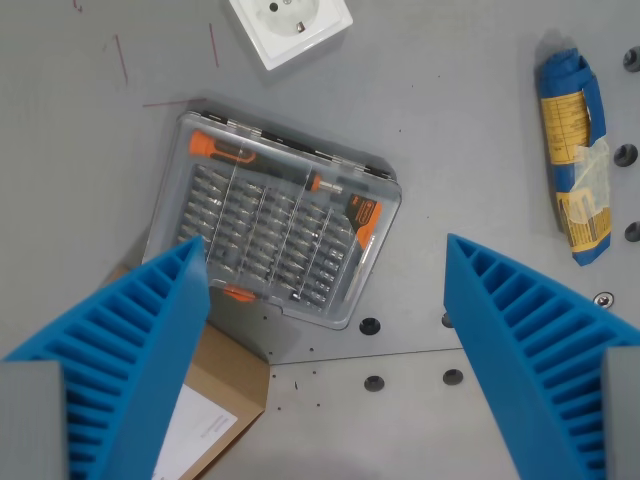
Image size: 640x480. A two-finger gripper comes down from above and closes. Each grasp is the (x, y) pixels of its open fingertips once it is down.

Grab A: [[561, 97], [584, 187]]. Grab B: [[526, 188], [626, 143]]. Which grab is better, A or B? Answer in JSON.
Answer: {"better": "B", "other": "too_narrow"}

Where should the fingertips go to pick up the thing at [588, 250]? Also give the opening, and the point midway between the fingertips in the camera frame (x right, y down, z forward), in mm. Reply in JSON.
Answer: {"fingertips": [[533, 168], [616, 146]], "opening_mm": 60, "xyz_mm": [185, -66, 448]}

